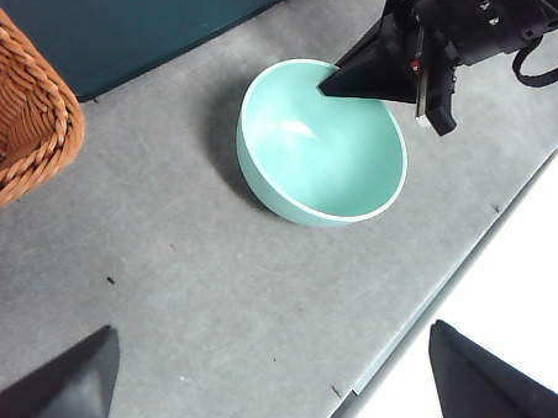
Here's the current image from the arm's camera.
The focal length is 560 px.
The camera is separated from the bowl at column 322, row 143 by 16.8 inches.
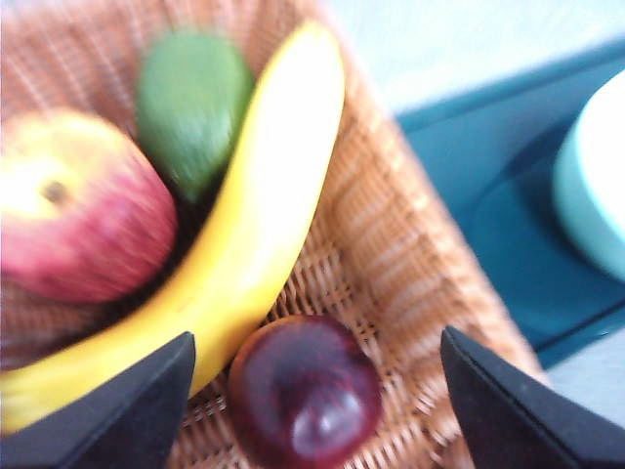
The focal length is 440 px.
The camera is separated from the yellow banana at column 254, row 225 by 7.3 inches.
